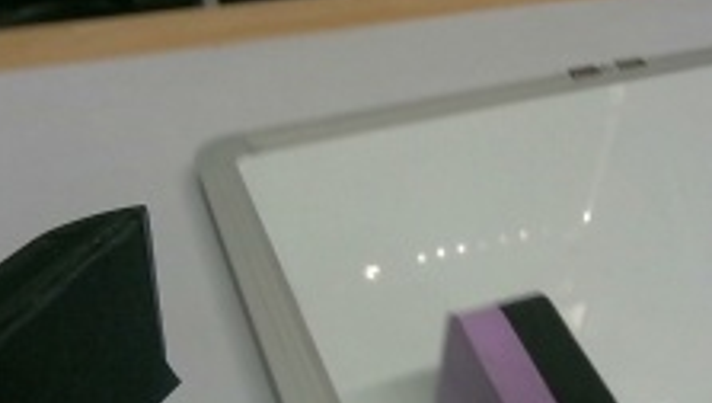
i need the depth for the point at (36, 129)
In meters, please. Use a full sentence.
The depth of the point at (36, 129) is 0.355 m.
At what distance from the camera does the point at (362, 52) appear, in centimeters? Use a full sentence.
The depth of the point at (362, 52) is 42.2 cm.
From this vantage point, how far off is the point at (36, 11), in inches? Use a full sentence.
The point at (36, 11) has a depth from the camera of 72.8 in.
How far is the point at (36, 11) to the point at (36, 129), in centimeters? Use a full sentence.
Taking depth into account, the point at (36, 11) and the point at (36, 129) are 168.7 cm apart.
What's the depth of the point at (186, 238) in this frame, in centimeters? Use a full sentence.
The point at (186, 238) sits 29.2 cm from the camera.
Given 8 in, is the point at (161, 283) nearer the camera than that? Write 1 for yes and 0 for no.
0
